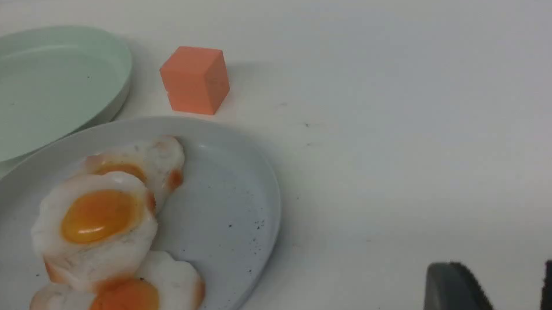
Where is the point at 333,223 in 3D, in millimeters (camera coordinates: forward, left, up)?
(301, -33, -39)

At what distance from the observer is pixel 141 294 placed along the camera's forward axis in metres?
0.266

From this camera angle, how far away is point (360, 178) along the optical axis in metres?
0.326

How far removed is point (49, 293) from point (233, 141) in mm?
138

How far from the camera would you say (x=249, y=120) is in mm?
384

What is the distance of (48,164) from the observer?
350 mm

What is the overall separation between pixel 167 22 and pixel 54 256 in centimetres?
29.4

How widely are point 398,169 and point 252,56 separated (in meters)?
0.181

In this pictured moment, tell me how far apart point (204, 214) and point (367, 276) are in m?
0.104

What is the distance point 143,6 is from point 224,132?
262 mm

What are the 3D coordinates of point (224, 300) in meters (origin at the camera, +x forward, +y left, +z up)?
(0.266, 0.026, -0.074)

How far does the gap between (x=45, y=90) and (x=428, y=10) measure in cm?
33.5

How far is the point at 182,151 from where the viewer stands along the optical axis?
1.147ft

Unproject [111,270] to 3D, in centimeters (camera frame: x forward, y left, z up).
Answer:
(27.1, 8.4, -5.9)

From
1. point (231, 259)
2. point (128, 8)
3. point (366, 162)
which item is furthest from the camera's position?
point (128, 8)

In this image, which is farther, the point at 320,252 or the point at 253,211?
the point at 253,211

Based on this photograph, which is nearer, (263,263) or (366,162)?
(263,263)

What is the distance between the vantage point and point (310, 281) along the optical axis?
10.79 inches

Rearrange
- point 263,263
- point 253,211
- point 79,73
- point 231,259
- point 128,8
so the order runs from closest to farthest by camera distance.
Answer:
point 263,263 → point 231,259 → point 253,211 → point 79,73 → point 128,8

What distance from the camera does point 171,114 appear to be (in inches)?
15.79

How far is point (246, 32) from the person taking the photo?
48.3 cm

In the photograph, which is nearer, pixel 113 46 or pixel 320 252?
pixel 320 252

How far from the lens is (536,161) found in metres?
0.320
